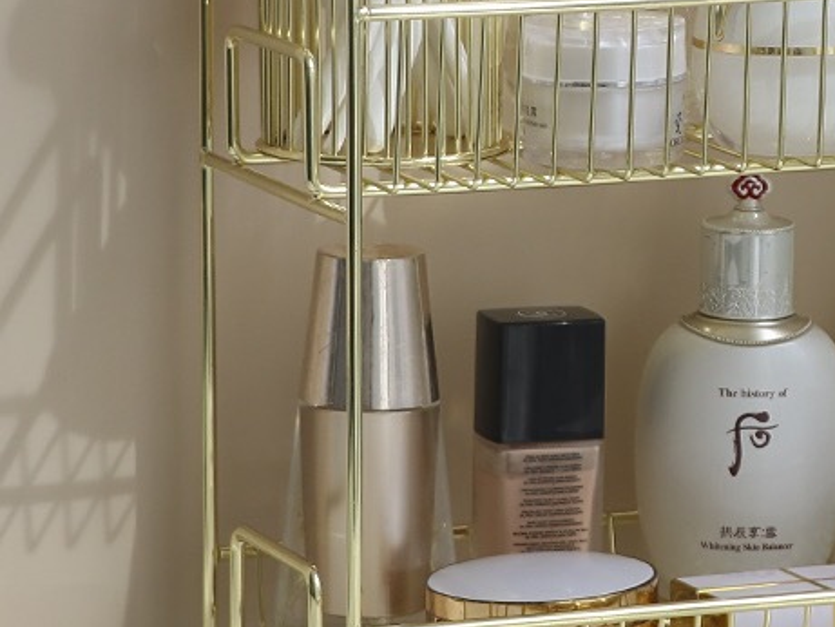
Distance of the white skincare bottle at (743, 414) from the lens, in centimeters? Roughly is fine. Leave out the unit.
159
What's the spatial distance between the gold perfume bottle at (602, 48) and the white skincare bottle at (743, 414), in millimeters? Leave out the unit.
180
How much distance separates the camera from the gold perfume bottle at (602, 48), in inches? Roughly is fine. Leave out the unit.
59
